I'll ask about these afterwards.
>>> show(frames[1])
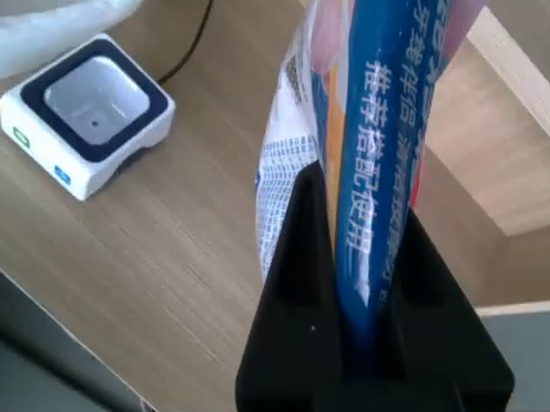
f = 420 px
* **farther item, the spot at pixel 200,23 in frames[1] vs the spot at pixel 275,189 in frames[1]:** the spot at pixel 200,23 in frames[1]
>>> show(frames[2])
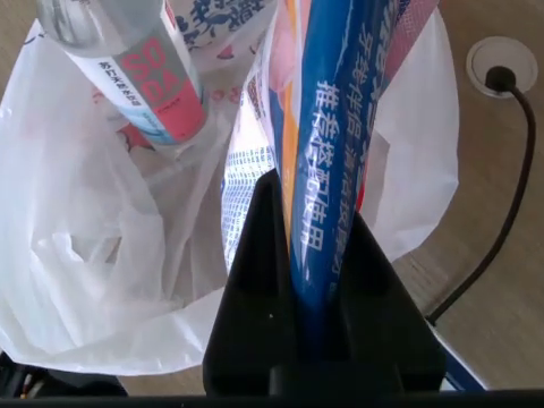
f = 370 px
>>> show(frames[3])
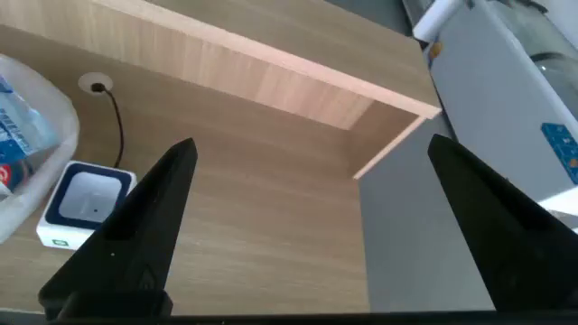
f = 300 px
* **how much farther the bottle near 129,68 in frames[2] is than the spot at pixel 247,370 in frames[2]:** 11.7 centimetres
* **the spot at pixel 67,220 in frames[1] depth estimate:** 40.1 centimetres
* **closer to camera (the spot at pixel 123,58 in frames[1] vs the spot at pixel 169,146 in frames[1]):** the spot at pixel 123,58 in frames[1]
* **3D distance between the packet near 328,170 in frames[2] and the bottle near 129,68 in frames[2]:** 15.1 centimetres
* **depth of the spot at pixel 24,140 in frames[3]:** 37.2 centimetres
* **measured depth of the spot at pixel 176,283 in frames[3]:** 45.6 centimetres
